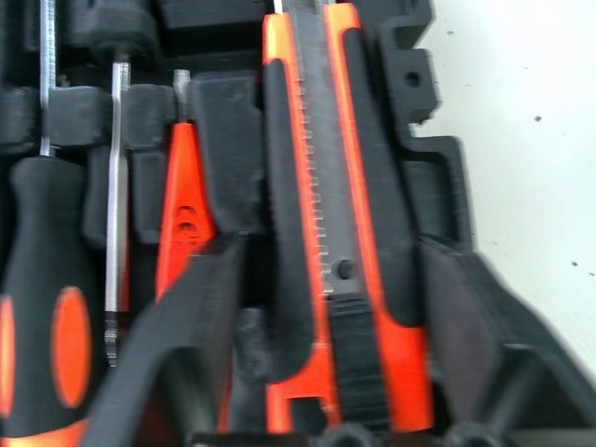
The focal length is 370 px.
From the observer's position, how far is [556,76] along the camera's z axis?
5.34 inches

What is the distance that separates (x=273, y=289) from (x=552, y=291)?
95mm

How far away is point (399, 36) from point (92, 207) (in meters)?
0.102

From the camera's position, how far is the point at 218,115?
10.6 cm

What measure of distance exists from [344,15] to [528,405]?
0.356 ft

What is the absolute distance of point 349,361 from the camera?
0.089 meters

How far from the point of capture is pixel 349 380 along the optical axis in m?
0.088

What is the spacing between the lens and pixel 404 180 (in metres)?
0.102

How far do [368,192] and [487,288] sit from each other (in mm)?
39

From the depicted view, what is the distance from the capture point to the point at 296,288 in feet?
0.308

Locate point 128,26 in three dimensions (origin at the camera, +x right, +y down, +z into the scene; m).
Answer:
(-0.051, -0.060, 0.109)

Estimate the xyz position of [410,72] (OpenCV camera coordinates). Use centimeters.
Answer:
(3.2, -4.3, 10.3)

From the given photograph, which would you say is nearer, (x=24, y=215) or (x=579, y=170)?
(x=24, y=215)

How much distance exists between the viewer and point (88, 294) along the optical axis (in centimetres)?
10.1

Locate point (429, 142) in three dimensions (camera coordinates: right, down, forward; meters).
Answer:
(0.036, -0.023, 0.099)

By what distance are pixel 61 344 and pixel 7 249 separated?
3.4 centimetres

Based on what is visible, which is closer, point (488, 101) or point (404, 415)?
point (404, 415)

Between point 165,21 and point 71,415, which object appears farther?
point 165,21

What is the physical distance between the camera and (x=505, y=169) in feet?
0.424

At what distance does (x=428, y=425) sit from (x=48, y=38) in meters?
0.157

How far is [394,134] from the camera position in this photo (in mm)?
103
